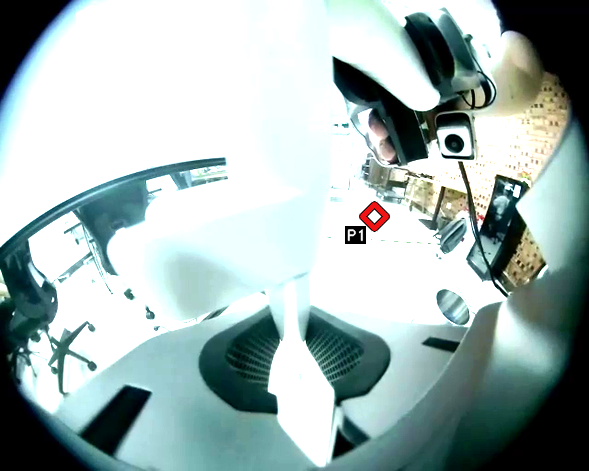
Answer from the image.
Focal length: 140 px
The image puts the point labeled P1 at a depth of 7.0 feet.
